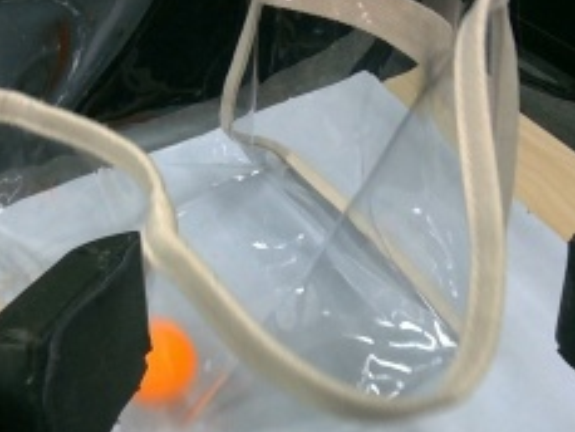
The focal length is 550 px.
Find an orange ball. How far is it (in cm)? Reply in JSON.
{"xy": [174, 355], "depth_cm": 31.6}
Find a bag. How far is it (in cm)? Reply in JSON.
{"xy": [232, 91], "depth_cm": 35.0}
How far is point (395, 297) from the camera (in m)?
0.34
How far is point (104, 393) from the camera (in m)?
0.08
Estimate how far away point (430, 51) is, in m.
0.26
